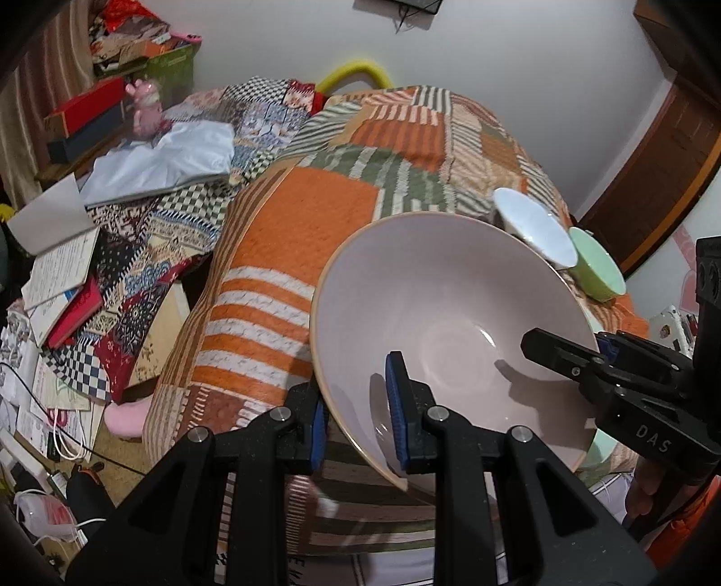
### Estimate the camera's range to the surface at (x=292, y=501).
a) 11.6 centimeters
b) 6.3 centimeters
a

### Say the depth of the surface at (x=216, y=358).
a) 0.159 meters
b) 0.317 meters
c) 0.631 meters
a

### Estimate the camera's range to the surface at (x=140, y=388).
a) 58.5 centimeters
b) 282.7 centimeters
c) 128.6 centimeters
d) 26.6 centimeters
d

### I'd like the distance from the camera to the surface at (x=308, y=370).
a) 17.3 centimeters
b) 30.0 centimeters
a

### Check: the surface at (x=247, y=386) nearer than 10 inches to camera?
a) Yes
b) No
a

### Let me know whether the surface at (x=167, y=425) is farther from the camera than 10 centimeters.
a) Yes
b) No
a

